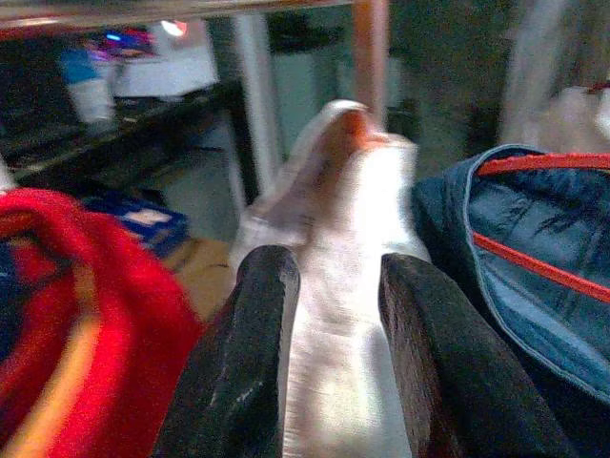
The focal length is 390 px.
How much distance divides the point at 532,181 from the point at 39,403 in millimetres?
305

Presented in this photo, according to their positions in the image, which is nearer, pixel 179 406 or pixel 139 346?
pixel 179 406

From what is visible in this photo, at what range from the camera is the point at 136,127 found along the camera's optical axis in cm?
85.5

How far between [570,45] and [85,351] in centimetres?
127.9

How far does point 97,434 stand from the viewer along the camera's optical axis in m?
0.200

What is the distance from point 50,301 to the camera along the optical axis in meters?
0.228

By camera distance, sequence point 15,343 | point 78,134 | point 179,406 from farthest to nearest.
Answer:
point 78,134, point 15,343, point 179,406

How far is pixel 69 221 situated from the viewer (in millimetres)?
228

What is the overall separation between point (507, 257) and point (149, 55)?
963 millimetres

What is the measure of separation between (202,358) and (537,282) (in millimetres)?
208

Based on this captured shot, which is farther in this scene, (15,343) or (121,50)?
(121,50)

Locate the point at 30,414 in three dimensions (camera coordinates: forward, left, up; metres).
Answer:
(0.200, 0.144, -0.096)

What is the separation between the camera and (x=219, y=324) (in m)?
0.068

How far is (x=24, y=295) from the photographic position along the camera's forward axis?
0.220 meters

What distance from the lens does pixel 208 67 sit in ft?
3.394

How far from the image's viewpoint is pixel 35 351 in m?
0.214

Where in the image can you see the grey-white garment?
(343, 287)

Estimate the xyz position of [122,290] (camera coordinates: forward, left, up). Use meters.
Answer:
(0.256, 0.123, -0.041)
